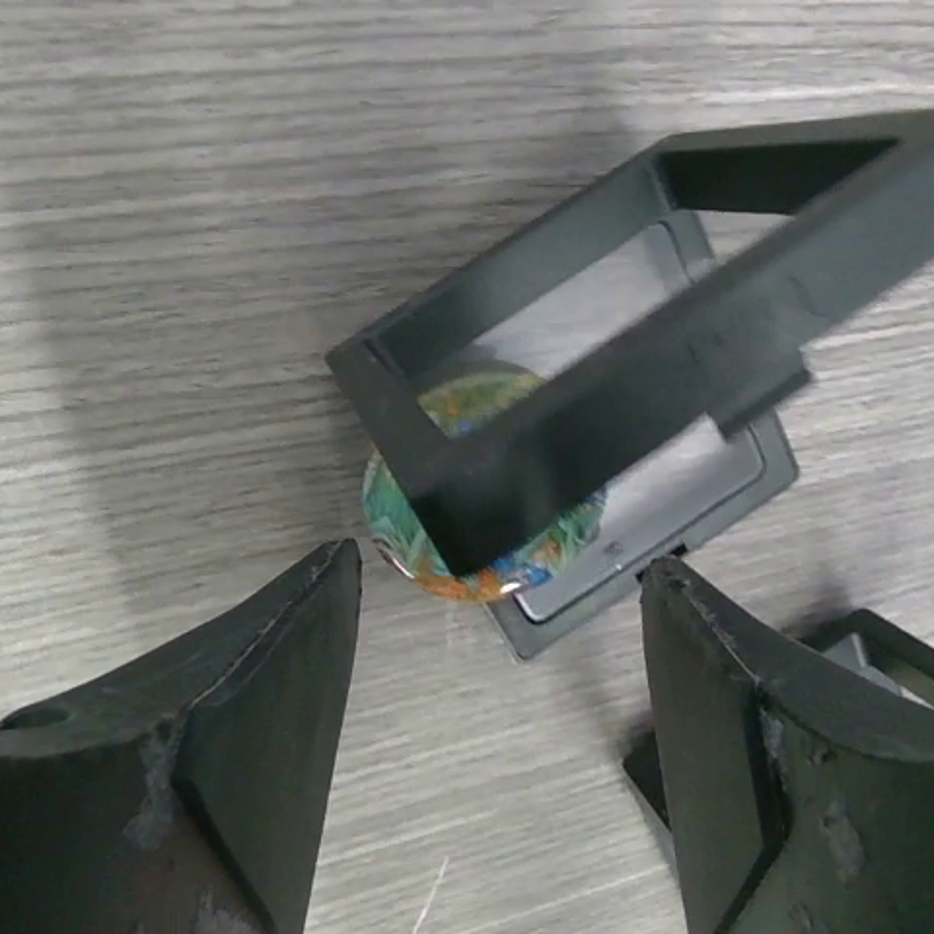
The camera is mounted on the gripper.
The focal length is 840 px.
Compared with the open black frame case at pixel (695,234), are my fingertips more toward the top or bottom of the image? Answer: bottom
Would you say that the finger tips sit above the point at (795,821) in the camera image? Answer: yes
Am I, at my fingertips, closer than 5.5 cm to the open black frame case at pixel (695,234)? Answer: no
